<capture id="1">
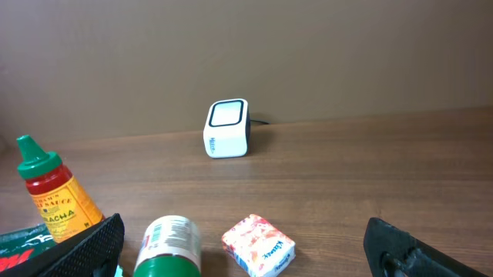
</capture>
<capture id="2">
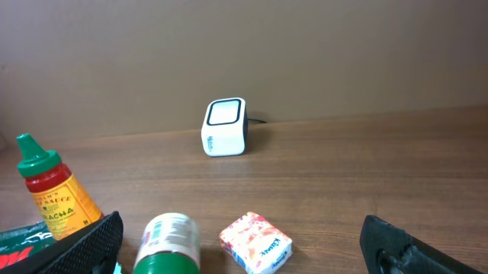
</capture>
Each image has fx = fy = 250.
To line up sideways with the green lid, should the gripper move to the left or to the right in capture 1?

left

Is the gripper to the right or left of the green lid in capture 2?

right

